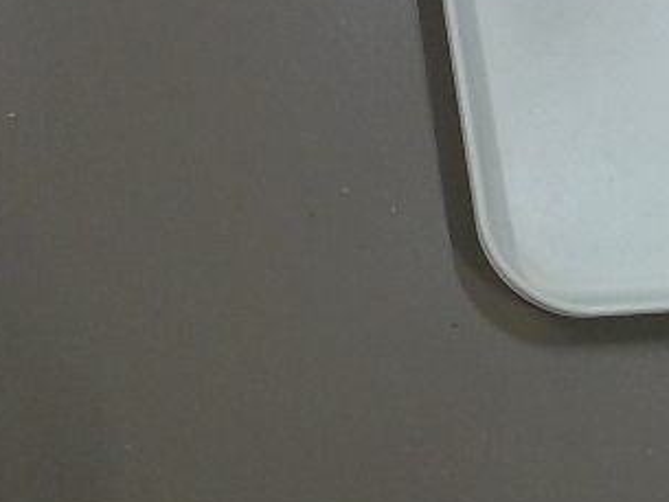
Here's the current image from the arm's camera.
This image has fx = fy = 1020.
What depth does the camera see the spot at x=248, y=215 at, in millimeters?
332 millimeters

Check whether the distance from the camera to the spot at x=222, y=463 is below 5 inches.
no

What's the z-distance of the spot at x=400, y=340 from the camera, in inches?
12.8 inches

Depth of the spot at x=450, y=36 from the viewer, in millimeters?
360 millimeters

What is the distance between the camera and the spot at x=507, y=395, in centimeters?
32.4 centimeters

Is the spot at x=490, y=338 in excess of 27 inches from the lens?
no

